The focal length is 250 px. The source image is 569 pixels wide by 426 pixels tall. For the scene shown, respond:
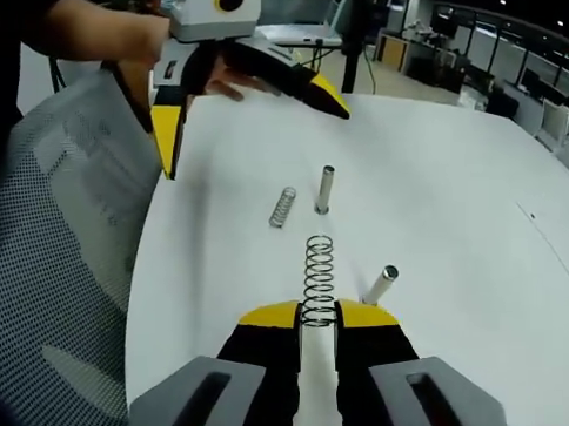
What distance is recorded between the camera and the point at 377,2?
382.7 cm

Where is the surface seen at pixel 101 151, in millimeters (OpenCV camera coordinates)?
(-221, -66, 231)

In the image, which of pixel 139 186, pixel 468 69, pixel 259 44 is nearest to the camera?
pixel 259 44

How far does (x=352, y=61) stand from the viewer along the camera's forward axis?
23.76 inches

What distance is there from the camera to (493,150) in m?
0.448

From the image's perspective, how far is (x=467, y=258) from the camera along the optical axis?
23.2 cm

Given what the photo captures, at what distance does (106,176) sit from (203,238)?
0.467ft

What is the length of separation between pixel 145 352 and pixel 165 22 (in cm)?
30.6

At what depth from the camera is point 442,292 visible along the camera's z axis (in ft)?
0.668

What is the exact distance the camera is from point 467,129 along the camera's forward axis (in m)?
0.522

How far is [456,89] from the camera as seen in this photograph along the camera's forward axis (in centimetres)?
376.2

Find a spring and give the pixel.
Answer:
[320, 265]

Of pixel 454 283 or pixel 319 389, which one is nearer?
pixel 319 389

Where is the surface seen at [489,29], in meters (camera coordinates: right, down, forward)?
(4.338, -3.911, 2.802)

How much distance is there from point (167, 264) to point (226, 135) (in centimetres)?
25.8

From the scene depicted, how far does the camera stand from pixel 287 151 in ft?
1.223

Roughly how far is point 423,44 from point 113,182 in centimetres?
556.7
